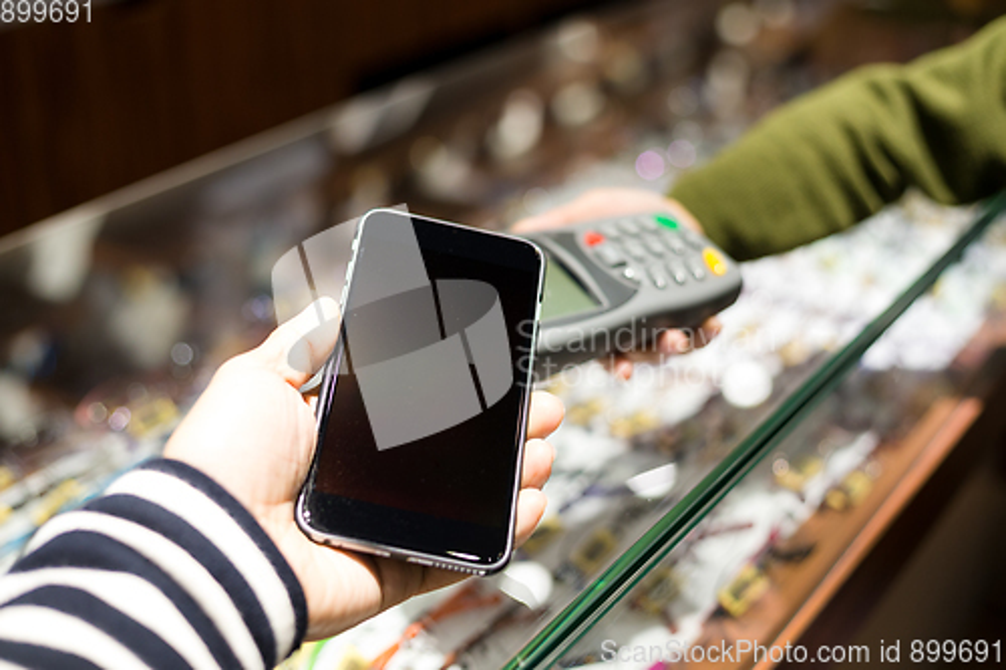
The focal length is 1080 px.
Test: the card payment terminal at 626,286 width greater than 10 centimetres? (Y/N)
N
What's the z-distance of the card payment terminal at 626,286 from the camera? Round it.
Roughly 52 centimetres
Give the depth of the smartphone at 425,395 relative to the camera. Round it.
Roughly 44 centimetres
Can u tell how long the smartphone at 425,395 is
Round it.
Roughly 14 centimetres
